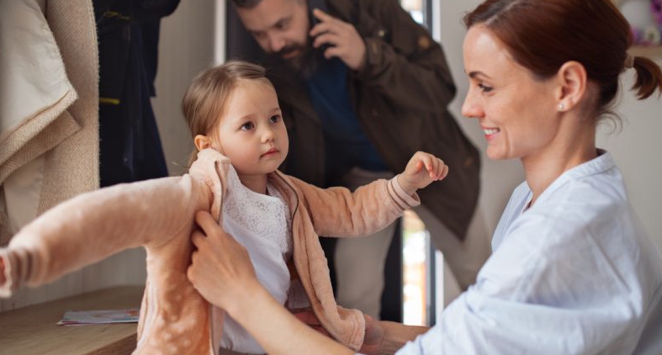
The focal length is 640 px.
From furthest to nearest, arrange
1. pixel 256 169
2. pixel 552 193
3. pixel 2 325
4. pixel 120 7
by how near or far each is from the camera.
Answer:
pixel 120 7 > pixel 2 325 > pixel 256 169 > pixel 552 193

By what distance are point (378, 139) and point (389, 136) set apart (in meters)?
0.05

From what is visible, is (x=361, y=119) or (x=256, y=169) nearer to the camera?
(x=256, y=169)

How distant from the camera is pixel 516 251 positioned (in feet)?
2.85

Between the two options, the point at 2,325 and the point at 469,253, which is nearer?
the point at 2,325

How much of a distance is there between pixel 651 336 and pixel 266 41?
6.84 ft

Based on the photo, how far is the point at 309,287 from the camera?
3.83 feet

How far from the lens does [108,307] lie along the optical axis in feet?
5.77

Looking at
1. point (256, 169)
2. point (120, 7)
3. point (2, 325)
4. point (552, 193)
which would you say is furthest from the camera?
point (120, 7)

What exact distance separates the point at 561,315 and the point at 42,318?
122 cm

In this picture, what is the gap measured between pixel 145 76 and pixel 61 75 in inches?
23.0

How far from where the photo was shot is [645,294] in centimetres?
91

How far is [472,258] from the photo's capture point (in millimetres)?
2883

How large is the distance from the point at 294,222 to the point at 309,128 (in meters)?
1.61

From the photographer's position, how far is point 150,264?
953 millimetres

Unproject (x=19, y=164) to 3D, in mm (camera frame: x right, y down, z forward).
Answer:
(-678, -28, 1404)

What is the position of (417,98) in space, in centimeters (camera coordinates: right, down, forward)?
(39, -36, 284)

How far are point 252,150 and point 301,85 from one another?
164 cm

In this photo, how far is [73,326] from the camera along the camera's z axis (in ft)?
4.72

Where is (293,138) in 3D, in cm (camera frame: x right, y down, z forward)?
(-16, -17, 277)

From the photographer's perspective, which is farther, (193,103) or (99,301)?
(99,301)

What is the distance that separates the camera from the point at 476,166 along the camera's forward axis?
290 cm

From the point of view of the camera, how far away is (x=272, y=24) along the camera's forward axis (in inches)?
107
